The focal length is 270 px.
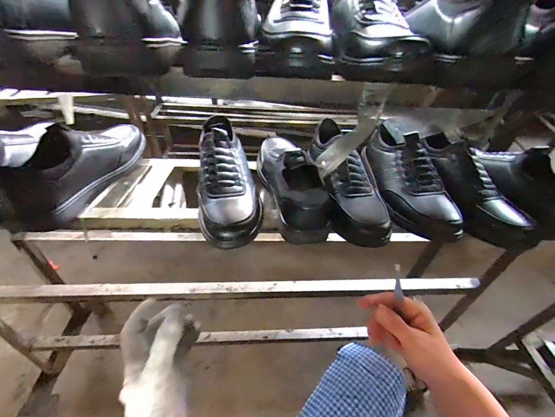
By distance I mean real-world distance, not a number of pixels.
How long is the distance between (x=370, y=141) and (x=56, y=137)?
585mm

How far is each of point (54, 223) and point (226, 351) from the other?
0.757 meters

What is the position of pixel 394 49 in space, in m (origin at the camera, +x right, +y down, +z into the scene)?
(0.128, -0.173, 0.290)

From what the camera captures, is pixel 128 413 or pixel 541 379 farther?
pixel 541 379

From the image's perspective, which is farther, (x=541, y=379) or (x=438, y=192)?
(x=541, y=379)

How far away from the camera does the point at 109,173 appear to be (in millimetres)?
501

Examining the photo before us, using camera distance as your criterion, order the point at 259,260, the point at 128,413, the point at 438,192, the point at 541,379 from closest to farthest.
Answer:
the point at 128,413
the point at 438,192
the point at 541,379
the point at 259,260

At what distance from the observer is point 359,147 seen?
2.062ft

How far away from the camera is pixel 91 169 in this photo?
45.4cm

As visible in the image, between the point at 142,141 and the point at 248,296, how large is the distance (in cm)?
42.8

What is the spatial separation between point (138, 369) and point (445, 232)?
467 mm

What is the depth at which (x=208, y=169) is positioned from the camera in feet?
1.420

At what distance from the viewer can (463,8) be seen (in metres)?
0.305

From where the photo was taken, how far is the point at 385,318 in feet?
1.009

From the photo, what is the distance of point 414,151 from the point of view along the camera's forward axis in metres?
0.495

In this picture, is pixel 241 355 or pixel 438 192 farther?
pixel 241 355

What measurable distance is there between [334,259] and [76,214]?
0.991m

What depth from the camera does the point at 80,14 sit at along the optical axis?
0.782ft

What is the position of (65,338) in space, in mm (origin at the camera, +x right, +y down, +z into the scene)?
(-608, 374, 763)

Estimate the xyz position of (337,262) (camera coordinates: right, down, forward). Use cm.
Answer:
(27.1, 24.4, 120.1)

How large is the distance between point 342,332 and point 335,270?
42.9 cm

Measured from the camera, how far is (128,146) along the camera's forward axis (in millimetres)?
537

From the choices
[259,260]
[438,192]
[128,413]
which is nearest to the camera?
[128,413]
